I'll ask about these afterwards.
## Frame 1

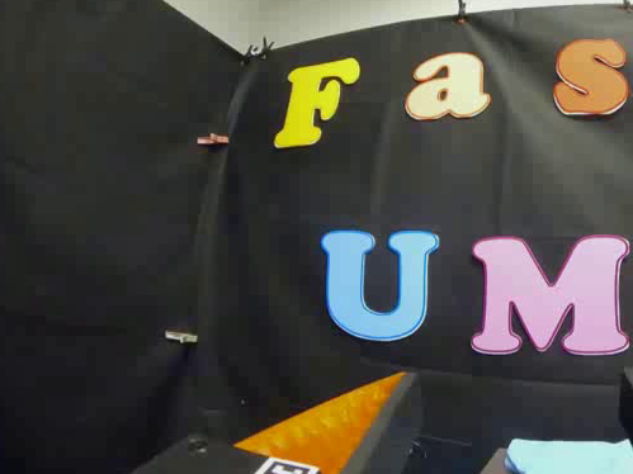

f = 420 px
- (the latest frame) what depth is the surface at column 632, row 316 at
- 65.4 centimeters
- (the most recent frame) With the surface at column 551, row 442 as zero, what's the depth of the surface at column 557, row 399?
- 29.1 centimeters
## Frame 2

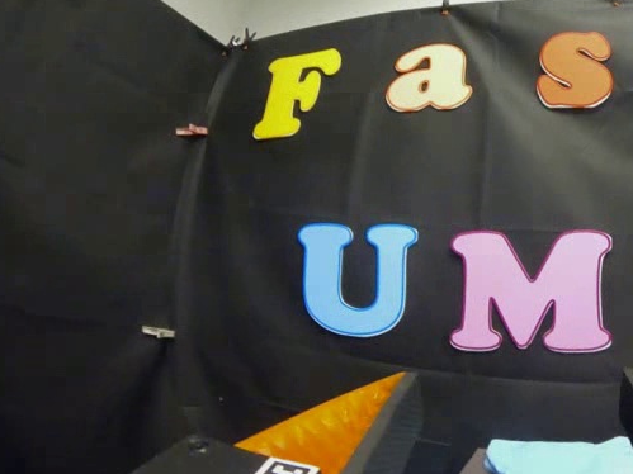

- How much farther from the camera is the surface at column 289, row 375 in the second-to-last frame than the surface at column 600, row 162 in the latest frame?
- 40.5 centimeters
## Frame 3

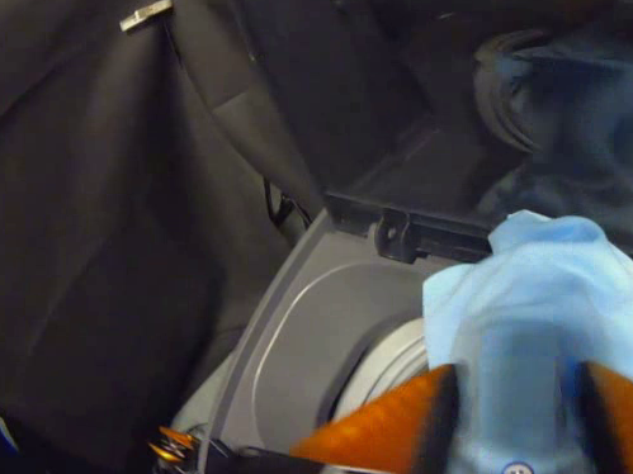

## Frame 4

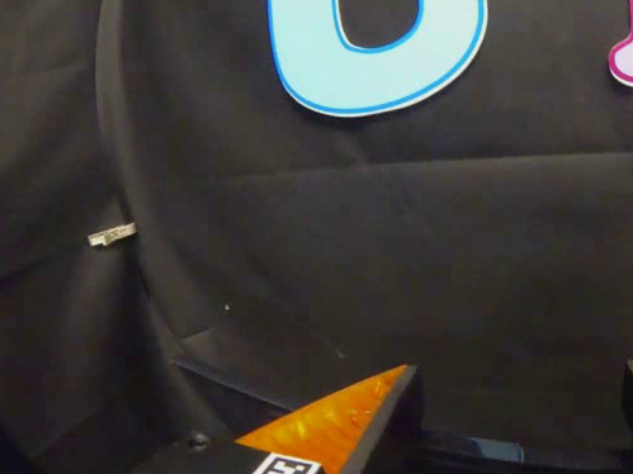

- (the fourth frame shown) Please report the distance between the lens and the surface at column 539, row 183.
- 35.7 centimeters
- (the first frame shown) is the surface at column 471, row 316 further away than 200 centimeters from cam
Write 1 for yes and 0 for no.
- 0
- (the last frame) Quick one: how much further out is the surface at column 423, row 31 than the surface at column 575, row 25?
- 9.4 centimeters
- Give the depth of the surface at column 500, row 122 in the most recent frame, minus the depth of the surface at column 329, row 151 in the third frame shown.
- 8.7 centimeters
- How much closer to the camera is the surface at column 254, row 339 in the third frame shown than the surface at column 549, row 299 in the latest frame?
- 9.5 centimeters
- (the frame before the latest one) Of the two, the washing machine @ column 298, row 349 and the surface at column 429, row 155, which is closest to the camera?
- the surface at column 429, row 155
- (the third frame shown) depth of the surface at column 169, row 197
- 97.1 centimeters
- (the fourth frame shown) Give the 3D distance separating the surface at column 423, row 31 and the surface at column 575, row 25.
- 15.6 centimeters
